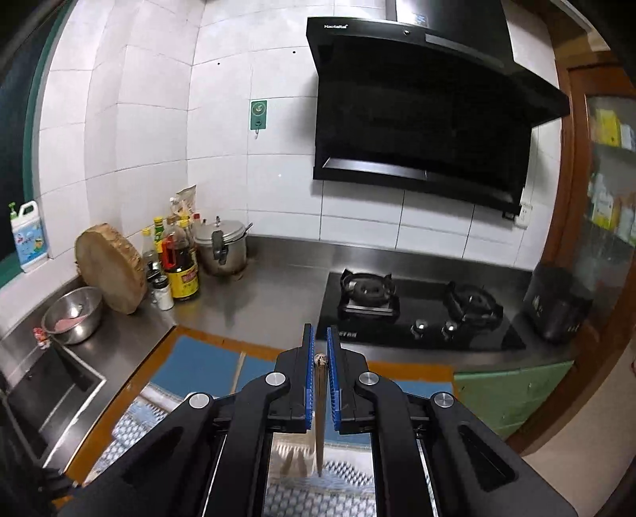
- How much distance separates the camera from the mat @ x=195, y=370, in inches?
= 19.2
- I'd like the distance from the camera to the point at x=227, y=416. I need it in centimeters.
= 6.7
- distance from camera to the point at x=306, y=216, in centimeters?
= 101.4
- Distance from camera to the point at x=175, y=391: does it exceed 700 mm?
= No.
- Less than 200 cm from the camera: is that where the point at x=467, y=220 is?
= Yes.
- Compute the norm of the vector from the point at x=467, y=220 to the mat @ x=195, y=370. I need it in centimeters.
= 111.8
